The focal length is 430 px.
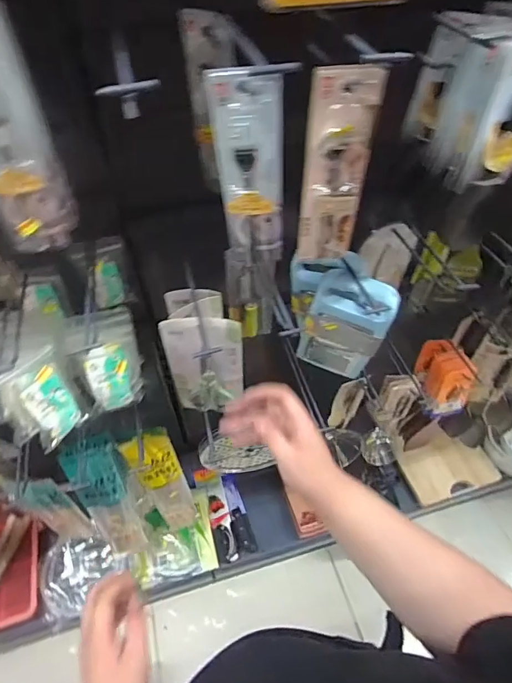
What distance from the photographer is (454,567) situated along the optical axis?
1.519 feet

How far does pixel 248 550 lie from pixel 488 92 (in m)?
1.260

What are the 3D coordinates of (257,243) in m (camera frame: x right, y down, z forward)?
(0.001, -0.126, 0.540)

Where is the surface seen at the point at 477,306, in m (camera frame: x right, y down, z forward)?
(0.536, -0.090, 1.059)

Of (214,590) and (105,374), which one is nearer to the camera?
(105,374)

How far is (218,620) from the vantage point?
212.3 centimetres

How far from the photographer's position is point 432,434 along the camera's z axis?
140.9 cm

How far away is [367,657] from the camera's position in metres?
0.376

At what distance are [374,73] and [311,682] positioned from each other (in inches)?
20.80

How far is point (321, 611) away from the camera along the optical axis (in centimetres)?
165.4

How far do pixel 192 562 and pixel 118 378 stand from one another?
834 millimetres

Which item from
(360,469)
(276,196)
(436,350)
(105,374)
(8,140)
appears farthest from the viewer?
(360,469)

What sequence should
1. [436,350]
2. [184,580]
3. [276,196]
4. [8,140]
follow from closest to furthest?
[8,140], [276,196], [436,350], [184,580]

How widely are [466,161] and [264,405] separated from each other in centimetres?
36.0

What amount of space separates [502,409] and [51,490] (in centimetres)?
106.9

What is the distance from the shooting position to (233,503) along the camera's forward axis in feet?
4.513

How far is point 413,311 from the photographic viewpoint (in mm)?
1011

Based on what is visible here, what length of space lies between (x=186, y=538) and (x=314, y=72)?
4.061 feet

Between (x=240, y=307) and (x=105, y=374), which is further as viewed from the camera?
(x=240, y=307)

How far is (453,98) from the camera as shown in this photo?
1.547 ft

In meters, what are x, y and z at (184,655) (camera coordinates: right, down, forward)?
(-0.325, 1.395, 2.031)

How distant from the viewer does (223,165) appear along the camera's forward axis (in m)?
0.452

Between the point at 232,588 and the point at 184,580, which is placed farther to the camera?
the point at 232,588
